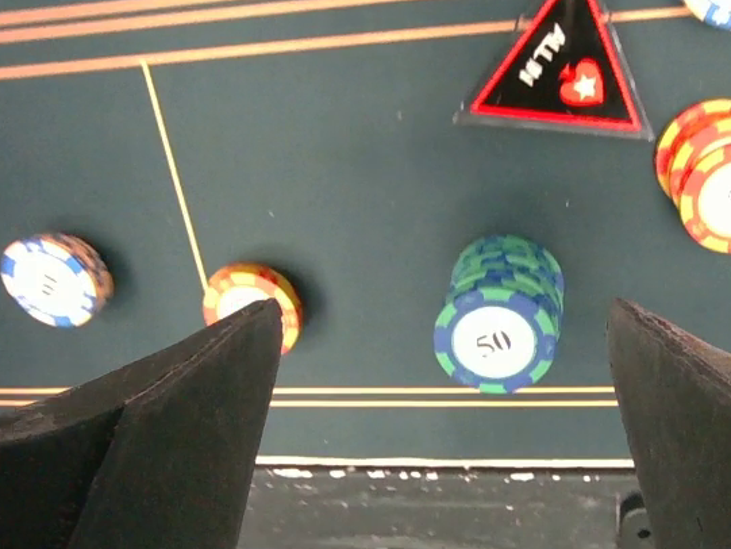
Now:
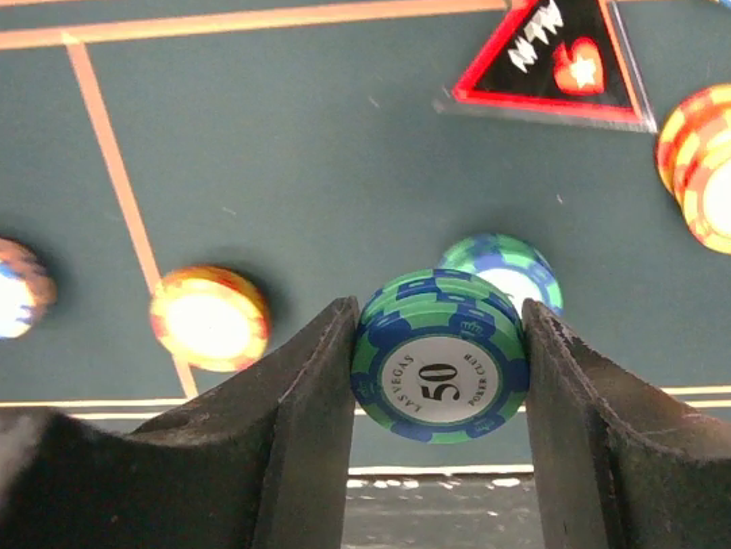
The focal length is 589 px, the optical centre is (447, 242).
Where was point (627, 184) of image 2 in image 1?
[628, 189]
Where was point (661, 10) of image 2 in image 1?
[654, 30]
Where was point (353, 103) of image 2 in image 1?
[380, 116]
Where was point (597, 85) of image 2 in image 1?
[598, 99]
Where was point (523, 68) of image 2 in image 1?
[531, 84]
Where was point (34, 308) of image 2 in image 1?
[96, 299]
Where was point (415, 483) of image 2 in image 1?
[435, 475]
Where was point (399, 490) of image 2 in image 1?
[420, 481]
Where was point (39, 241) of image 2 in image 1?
[105, 239]
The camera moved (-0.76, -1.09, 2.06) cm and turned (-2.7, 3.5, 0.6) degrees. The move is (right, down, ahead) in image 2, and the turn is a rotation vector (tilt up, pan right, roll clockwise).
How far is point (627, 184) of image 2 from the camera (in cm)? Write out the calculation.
In image 1: (628, 189)
Lens distortion: small
Without the rotation = (628, 189) rotated by (2.7, -3.5, -0.6) degrees = (589, 160)
Parallax in x = 589 - 627 = -38 px
Pixels from centre = 589 - 447 = 142 px
Depth = (focal length × move right - pixels from centre × move ahead) / parallax = (589 × (-0.76) - 142 × 2.06) / (-38) = (-447.64 - 292.52) / (-38) = -740.16 / (-38) = 19.5 cm
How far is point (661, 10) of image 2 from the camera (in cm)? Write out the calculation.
In image 1: (654, 30)
Lens distortion: small
Without the rotation = (654, 30) rotated by (2.7, -3.5, -0.6) degrees = (615, 1)
Parallax in x = 615 - 661 = -46 px
Pixels from centre = 615 - 447 = 168 px
Depth = (focal length × move right - pixels from centre × move ahead) / parallax = (589 × (-0.76) - 168 × 2.06) / (-46) = (-447.64 - 346.08) / (-46) = -793.72 / (-46) = 17.3 cm
